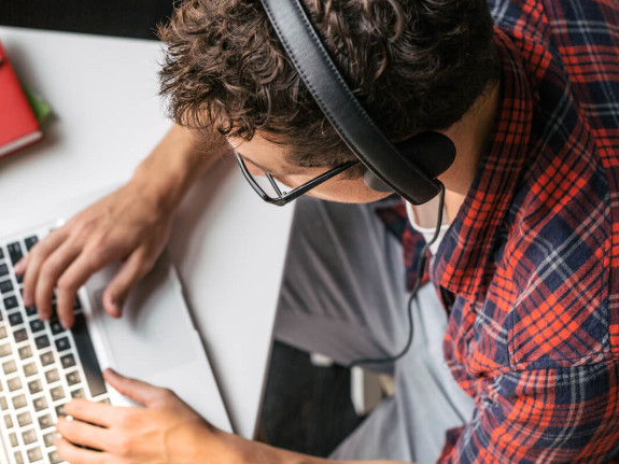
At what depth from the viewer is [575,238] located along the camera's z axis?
2.40 ft

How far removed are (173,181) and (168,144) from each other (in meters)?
0.05

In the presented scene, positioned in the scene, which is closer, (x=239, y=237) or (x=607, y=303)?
(x=607, y=303)

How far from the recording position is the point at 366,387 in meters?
1.60

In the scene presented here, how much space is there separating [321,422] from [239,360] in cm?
77

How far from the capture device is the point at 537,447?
79 centimetres

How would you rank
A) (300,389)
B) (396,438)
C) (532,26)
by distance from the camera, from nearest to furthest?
(532,26) → (396,438) → (300,389)

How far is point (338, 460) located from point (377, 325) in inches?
10.1

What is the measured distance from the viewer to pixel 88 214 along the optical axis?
3.13 ft

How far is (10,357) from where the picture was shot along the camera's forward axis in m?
0.90

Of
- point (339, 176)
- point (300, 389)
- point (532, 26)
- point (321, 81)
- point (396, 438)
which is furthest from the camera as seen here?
point (300, 389)

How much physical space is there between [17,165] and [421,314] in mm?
620

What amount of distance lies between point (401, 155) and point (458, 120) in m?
0.09

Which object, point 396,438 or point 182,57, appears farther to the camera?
point 396,438

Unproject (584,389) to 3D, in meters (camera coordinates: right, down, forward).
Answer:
(0.25, 0.14, 0.73)

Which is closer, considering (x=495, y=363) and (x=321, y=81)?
(x=321, y=81)

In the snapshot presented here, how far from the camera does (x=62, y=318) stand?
2.99 feet

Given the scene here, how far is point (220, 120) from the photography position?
2.24ft

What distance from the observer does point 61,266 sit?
3.00 feet

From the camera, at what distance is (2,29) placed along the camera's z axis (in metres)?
1.07

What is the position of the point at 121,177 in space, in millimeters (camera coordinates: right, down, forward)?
(-251, -73, 1020)

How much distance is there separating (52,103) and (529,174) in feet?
2.09

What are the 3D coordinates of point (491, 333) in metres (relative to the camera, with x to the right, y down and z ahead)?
(0.19, 0.10, 0.82)
